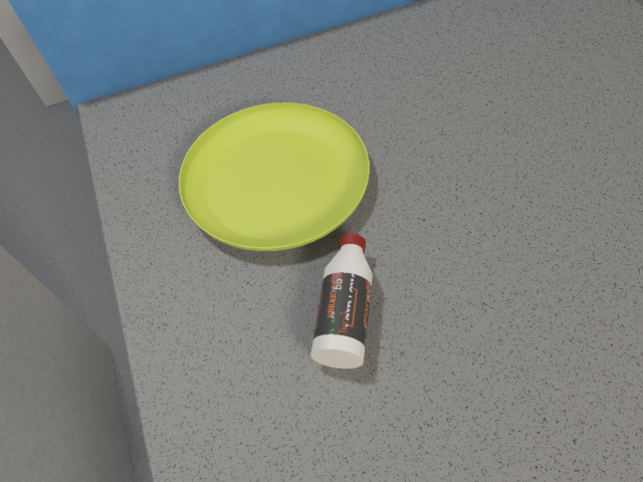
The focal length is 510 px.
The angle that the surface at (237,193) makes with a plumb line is 90 deg.
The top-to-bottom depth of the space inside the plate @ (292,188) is 26 millimeters.
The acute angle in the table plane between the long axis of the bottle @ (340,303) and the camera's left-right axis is 82 deg.
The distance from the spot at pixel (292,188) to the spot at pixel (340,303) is 212 millimeters.
